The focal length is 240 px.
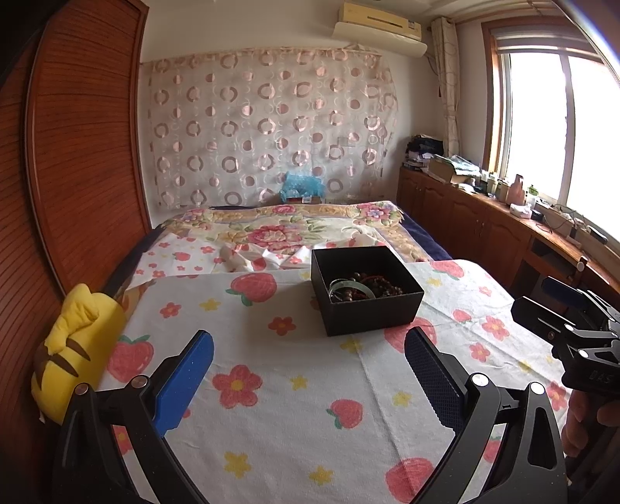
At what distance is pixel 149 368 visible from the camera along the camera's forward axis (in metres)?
0.23

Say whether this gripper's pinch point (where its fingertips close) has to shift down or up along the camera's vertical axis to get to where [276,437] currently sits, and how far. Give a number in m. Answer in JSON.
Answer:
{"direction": "down", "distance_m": 0.127}

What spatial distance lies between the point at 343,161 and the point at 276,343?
2062 millimetres

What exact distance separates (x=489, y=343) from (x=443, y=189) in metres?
1.69

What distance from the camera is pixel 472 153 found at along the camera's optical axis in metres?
1.58

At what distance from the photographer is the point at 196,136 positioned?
167.9 cm

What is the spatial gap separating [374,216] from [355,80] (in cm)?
135.2

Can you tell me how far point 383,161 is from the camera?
2076mm

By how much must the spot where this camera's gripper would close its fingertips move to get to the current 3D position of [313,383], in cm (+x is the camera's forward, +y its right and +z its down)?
(10.5, 0.4, 9.4)

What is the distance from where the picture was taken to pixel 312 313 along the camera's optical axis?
1.082 ft

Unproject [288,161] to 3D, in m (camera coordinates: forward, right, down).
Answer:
(1.987, -0.192, -0.912)

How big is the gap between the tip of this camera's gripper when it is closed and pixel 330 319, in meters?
0.15

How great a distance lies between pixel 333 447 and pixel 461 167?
188.4cm

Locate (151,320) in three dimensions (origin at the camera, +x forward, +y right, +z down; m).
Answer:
(0.293, -0.236, 0.085)

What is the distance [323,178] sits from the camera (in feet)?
6.90

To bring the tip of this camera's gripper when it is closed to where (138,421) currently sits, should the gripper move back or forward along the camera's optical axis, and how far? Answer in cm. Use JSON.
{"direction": "back", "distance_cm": 8.8}

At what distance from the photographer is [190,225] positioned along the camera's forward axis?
1168 mm

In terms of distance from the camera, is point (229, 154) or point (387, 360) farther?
point (229, 154)

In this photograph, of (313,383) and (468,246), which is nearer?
(313,383)

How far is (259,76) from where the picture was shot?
4.956ft

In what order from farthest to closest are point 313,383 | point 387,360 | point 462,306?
point 462,306
point 387,360
point 313,383

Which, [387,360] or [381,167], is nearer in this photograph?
[387,360]

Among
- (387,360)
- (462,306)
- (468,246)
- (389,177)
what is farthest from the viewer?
(389,177)

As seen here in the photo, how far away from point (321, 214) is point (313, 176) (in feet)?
2.79

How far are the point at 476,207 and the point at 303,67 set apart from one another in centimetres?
175.7

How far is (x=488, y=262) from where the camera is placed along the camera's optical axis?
3.980 feet

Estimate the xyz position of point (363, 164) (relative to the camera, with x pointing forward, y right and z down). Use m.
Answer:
(2.029, 0.495, -0.914)
